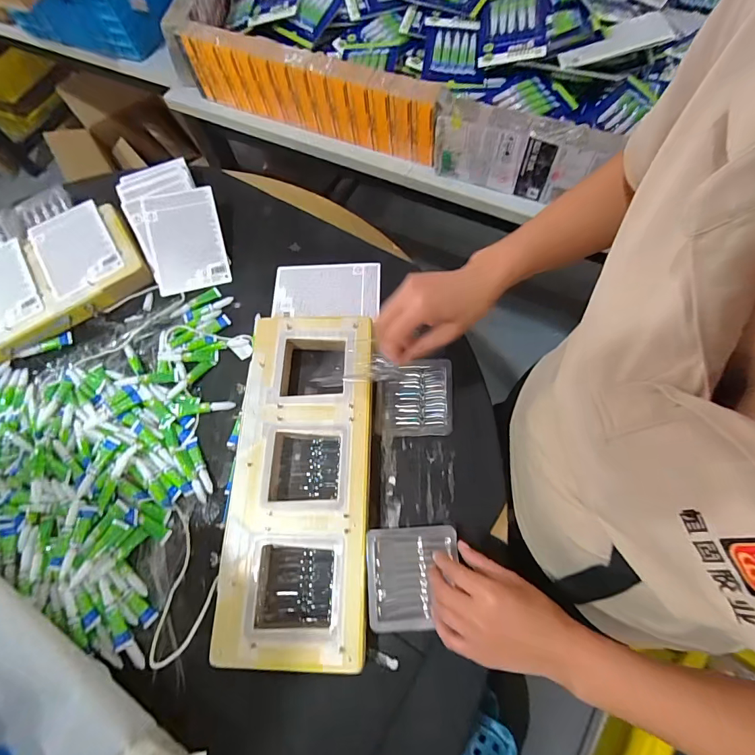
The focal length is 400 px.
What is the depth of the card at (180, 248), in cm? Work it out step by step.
Opposite edges: (174, 192), (196, 290)
Real size ≈ 16.7 cm
Size in the image = √((196 − 174)² + (290 − 192)²) = 100 px
Depth = focal length × real size / size in the image = 400 × 16.7 / 100 = 66.8 cm
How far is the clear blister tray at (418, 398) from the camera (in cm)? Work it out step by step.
Opposite edges: (420, 360), (420, 437)
Real size ≈ 10.5 cm
Size in the image = 437 − 360 = 77 px
Depth = focal length × real size / size in the image = 400 × 10.5 / 77 = 54.5 cm
